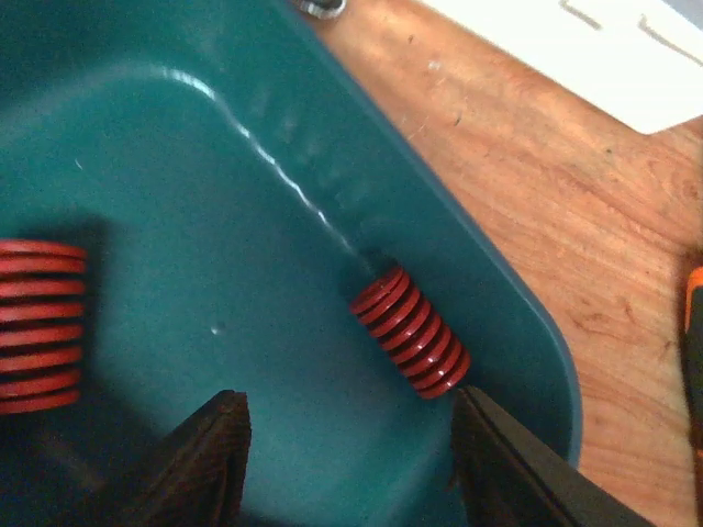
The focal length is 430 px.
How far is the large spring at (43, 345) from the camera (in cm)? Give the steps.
Actual size ≈ 5.1 cm
Endpoints: (43, 240), (43, 408)
Size in pixels = 408 - 240 = 168 px
Depth = focal length * actual size / size in pixels = 430 * 5.1 / 168 = 13.1 cm
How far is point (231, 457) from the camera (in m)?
0.063
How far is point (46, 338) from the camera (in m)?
0.130
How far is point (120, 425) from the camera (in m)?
0.154
